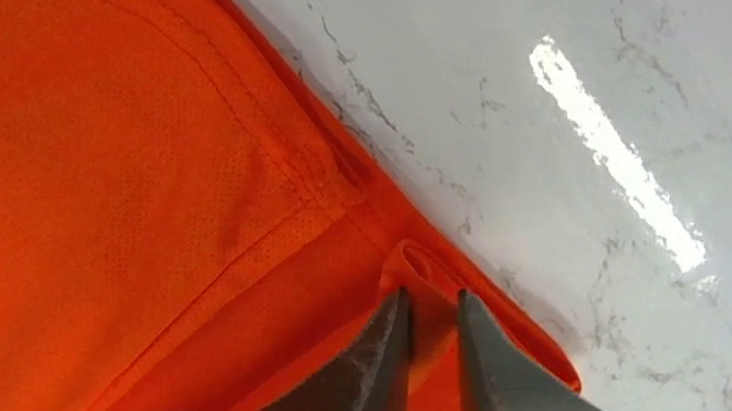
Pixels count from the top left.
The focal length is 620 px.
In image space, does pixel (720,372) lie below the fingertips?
yes
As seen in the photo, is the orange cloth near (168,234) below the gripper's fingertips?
no
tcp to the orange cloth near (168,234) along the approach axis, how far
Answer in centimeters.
about 2.9cm
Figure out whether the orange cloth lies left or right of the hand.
left
